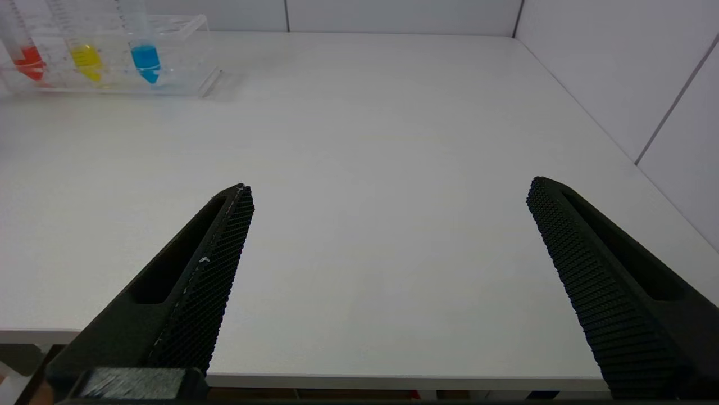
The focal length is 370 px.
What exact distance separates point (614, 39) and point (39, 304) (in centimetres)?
60.0

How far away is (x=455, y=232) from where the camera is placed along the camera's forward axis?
31.4 cm

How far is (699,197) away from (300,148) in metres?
0.37

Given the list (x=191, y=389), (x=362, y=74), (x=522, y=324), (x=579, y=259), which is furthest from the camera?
(x=362, y=74)

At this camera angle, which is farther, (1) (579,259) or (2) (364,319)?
(2) (364,319)

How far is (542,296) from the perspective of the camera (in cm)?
26.8

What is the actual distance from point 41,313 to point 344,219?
0.23m

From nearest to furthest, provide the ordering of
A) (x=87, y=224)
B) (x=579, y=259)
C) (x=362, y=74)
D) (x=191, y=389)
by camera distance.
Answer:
(x=191, y=389)
(x=579, y=259)
(x=87, y=224)
(x=362, y=74)

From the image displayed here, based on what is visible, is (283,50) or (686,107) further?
(283,50)

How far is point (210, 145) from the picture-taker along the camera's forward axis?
16.24 inches

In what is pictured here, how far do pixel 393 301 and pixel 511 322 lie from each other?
0.08m

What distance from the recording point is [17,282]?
0.28 metres

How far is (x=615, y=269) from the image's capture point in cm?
8.1

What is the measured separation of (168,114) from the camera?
46.3cm

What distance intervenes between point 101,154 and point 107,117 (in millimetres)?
89

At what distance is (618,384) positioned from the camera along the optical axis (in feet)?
0.26

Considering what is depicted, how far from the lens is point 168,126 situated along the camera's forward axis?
0.44 m

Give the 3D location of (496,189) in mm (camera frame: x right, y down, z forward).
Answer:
(131, -18, 355)

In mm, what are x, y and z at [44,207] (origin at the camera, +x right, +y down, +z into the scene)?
(-295, 0, 336)

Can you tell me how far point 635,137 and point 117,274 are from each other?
0.51m

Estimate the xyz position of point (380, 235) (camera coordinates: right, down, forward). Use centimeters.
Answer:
(1.5, 2.4, 31.1)

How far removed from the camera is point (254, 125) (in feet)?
1.46
